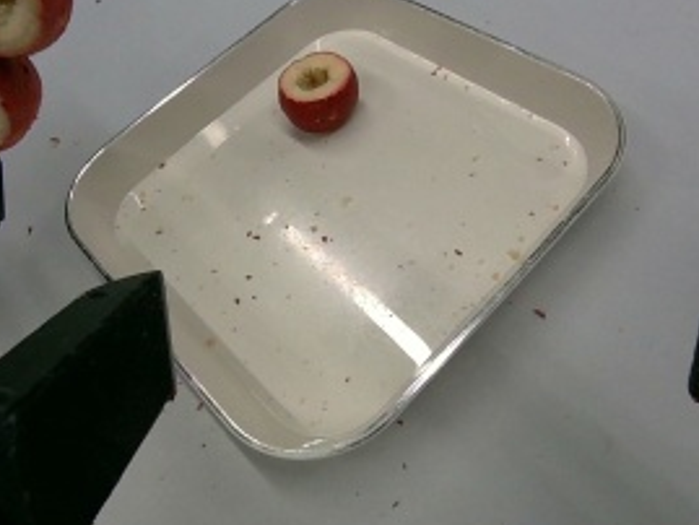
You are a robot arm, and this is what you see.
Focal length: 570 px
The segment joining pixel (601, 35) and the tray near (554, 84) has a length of 1.9 inches.
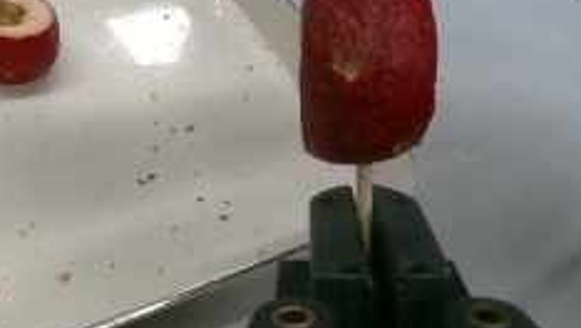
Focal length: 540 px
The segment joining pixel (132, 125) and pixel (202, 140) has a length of 0.9 inches.
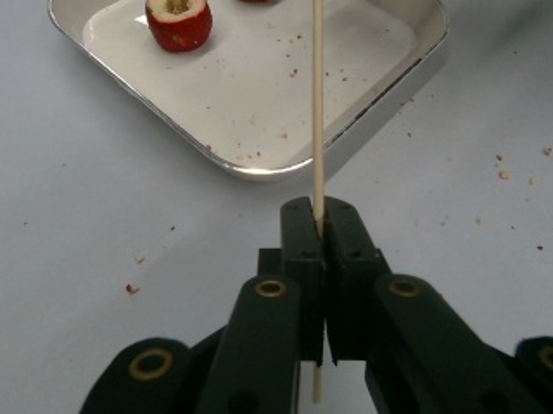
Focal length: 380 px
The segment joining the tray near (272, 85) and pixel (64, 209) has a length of 4.0 inches.
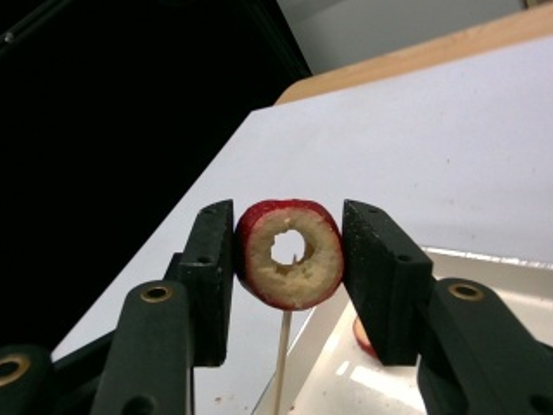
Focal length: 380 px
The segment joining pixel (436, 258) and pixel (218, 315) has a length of 6.8 inches.
